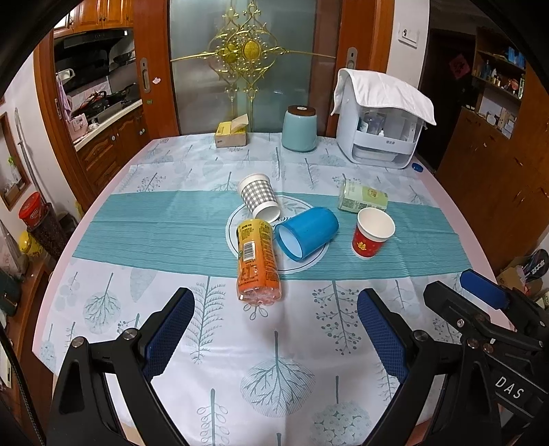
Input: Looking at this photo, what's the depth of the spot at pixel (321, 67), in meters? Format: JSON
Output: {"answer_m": 0.572}
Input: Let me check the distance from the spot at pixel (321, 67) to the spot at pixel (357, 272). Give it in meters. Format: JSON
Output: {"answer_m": 0.703}
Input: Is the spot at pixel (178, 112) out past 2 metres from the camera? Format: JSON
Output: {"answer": false}
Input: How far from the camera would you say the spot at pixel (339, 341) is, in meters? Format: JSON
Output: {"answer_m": 0.267}
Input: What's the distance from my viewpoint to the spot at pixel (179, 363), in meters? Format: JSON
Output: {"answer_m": 0.234}
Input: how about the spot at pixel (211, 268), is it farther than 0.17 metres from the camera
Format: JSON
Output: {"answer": true}
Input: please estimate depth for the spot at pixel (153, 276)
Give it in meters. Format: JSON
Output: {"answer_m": 0.324}
